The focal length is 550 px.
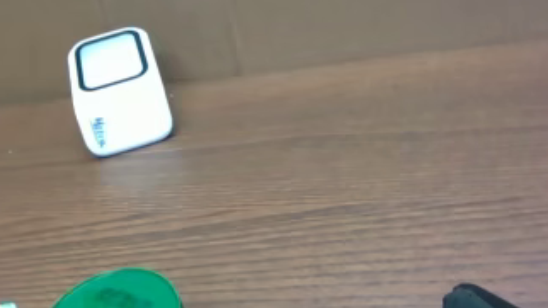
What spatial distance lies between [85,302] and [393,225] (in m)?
0.217

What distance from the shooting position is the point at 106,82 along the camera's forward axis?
0.523 metres

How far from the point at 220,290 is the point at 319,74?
1.055 feet

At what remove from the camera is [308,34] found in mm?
620

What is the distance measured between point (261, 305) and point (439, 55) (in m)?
0.370

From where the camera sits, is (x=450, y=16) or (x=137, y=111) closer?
(x=137, y=111)

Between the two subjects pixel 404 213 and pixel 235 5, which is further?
pixel 235 5

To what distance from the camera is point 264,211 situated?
422 mm

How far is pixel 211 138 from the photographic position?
1.742 feet

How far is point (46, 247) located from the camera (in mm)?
424

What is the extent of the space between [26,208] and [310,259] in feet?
0.881

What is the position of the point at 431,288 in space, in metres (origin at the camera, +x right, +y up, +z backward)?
(0.087, -0.075, -0.340)

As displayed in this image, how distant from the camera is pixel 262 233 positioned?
0.401m

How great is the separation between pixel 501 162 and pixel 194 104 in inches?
12.12

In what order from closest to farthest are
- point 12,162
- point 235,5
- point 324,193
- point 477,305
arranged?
point 477,305, point 324,193, point 12,162, point 235,5

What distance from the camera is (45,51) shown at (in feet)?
2.207

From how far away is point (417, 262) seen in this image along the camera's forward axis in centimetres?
35.8

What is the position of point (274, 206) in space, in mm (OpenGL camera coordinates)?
(-1, -39, -426)

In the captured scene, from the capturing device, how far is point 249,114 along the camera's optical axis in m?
0.560

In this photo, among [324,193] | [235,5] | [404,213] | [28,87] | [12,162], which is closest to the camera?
[404,213]

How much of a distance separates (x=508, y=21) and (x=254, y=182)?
0.323 meters

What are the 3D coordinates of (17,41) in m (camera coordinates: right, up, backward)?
(-0.334, 0.146, -0.670)

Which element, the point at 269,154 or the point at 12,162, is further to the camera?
the point at 12,162
